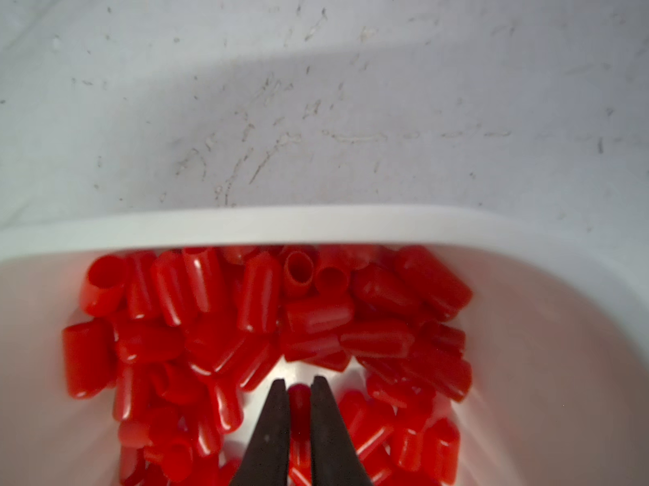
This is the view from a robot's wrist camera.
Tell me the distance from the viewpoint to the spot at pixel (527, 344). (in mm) 78 millimeters
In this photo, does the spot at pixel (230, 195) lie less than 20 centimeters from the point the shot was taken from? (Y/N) Y
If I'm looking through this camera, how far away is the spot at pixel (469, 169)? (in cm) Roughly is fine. 11 centimeters
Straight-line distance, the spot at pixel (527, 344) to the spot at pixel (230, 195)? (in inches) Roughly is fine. 4 inches
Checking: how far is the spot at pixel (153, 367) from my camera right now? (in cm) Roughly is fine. 10 centimeters
